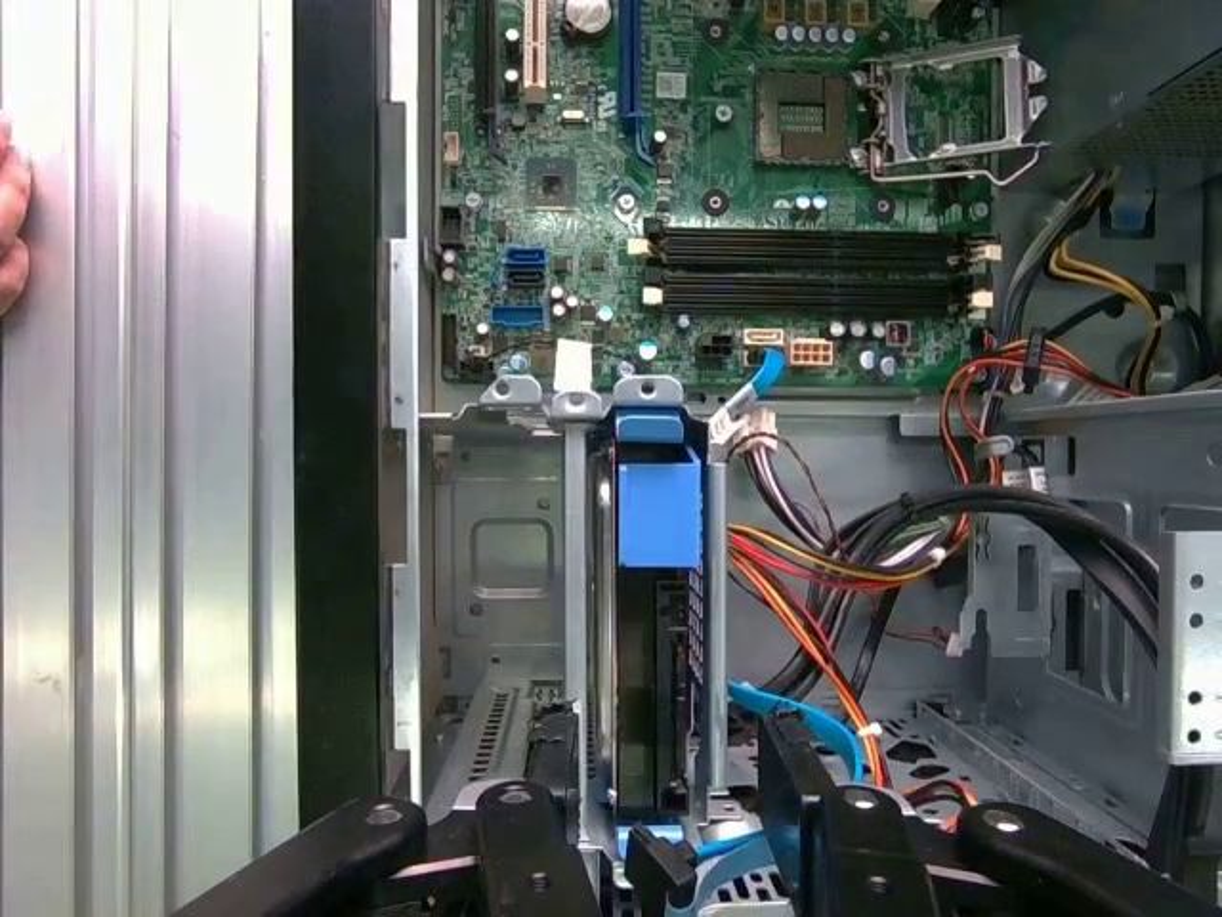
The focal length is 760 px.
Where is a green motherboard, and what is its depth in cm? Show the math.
Position in the image: (680, 214)
Edge pixels: (442, 194), (991, 194)
Span in pixels = 991 - 442 = 549 px
Physical span ~ 24.3 cm
Distance = focal length * physical span / span in pixels = 760 * 24.3 / 549 = 33.6 cm
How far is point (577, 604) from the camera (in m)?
0.19
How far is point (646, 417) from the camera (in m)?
0.18
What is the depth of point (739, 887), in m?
0.19
